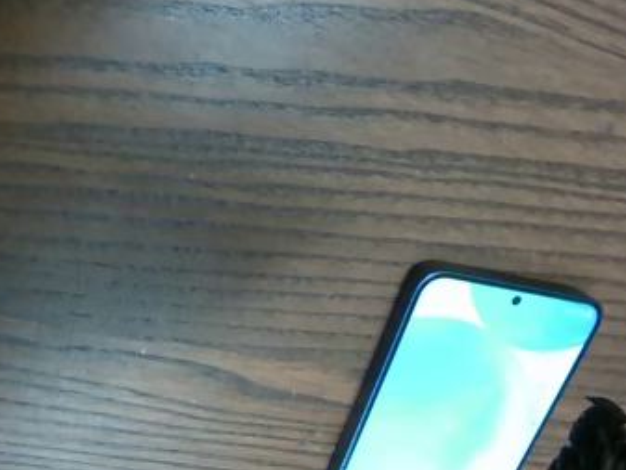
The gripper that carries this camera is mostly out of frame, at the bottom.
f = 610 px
Would you say the phone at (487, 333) is less than 0.3 m from the gripper's fingertips? Return JSON.
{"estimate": true}
